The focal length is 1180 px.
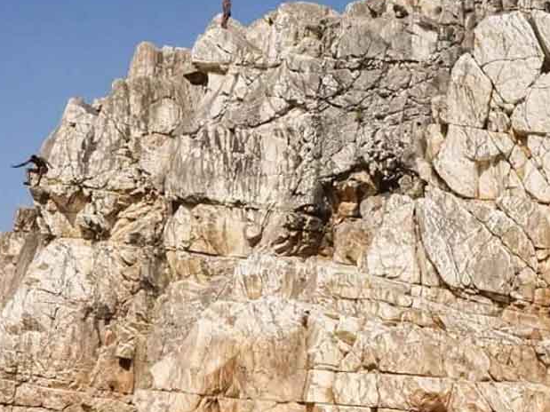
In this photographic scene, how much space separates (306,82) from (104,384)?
14.5 m

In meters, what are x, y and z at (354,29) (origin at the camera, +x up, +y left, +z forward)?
(7.11, -3.18, 48.21)

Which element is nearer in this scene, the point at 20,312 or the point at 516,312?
the point at 516,312

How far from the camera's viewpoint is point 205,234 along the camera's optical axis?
46.5 metres

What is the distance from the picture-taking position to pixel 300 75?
156 feet

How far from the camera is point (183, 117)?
5255 cm

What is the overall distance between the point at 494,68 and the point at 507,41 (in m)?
1.10

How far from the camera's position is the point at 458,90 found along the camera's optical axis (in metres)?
42.1

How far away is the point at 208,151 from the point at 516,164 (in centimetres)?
1251

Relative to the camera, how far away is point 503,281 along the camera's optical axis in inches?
1524

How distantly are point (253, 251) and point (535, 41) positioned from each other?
42.1ft

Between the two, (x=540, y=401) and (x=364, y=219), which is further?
(x=364, y=219)

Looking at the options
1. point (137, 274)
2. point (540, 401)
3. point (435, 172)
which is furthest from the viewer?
point (137, 274)

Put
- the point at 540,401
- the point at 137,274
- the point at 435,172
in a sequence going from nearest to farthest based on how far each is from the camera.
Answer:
the point at 540,401
the point at 435,172
the point at 137,274

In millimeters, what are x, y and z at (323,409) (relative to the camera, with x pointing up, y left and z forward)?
(-6221, -1493, 35929)

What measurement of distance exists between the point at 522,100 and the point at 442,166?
11.5 ft

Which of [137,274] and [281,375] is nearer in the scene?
[281,375]

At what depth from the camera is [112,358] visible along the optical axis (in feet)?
155

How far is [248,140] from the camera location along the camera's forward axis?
153ft

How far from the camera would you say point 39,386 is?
4650 centimetres

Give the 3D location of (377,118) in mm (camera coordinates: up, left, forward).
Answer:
(3377, -3945, 46103)

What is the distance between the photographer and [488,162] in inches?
1609

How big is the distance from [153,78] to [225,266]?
11.6 m
